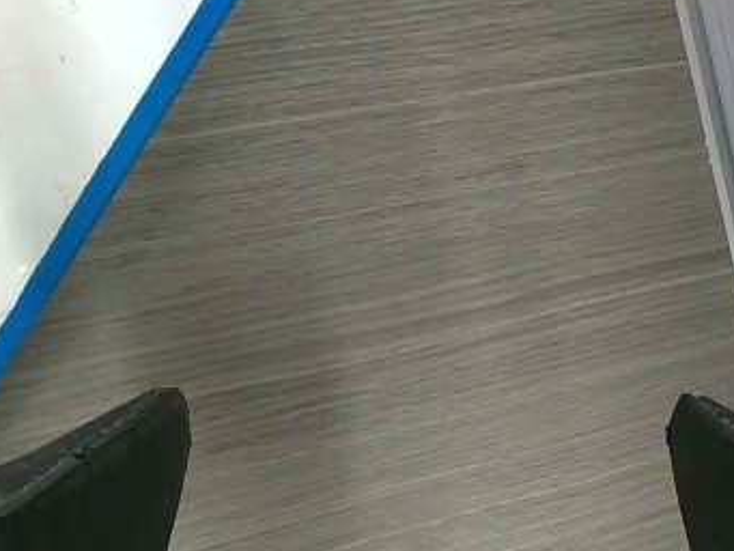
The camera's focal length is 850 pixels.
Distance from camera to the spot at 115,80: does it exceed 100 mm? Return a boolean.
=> true
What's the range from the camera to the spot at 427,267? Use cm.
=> roughly 31.5 cm
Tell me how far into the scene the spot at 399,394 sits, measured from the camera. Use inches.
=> roughly 12.1 in
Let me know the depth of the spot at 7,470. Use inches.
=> roughly 4.2 in
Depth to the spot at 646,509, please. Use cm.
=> roughly 31.8 cm
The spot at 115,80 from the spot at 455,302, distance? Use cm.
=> roughly 15.8 cm
